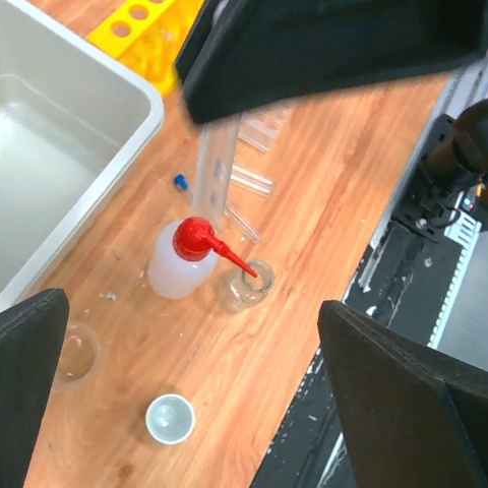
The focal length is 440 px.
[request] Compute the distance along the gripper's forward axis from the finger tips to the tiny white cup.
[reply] Projected onto the approach axis, the distance from the fingertips to the tiny white cup comes to 6.4 cm.
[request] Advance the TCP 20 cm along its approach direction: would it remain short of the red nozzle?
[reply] No
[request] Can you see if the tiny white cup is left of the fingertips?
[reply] Yes
